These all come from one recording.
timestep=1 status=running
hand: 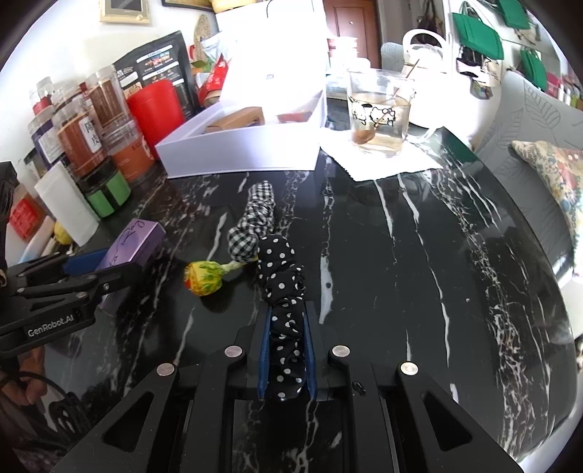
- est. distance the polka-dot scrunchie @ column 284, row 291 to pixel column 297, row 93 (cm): 40.1
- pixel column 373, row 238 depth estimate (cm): 17.3
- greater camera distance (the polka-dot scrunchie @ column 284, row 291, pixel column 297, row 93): pixel column 297, row 93
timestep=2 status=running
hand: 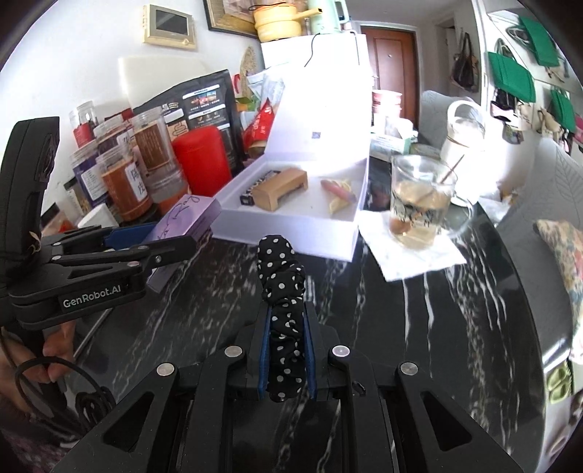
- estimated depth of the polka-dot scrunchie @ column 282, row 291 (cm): 11.9
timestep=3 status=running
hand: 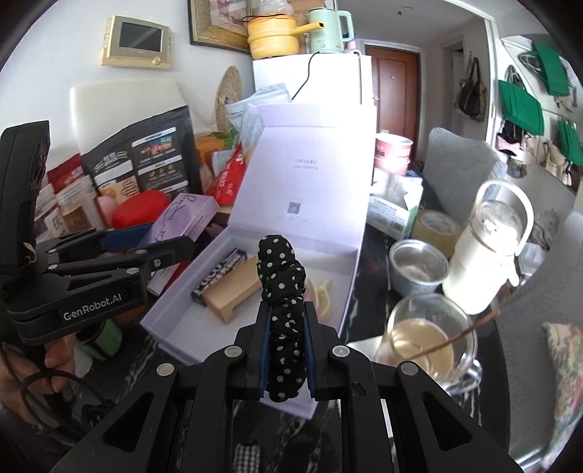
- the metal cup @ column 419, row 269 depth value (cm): 32.8
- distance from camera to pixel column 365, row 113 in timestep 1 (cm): 20.8
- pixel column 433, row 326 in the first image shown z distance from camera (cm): 11.9
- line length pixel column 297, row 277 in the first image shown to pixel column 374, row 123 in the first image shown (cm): 20.4
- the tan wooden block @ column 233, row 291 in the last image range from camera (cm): 28.6
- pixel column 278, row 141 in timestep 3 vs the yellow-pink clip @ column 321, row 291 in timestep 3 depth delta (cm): 9.7
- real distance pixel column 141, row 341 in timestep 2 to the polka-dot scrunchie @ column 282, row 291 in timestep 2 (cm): 23.1
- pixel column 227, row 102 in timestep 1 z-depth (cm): 39.2
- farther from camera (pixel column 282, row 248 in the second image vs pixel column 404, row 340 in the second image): pixel column 404, row 340 in the second image
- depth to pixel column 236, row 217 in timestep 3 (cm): 37.8
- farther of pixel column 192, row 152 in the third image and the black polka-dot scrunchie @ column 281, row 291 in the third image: pixel column 192, row 152 in the third image
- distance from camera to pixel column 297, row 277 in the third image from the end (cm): 12.4
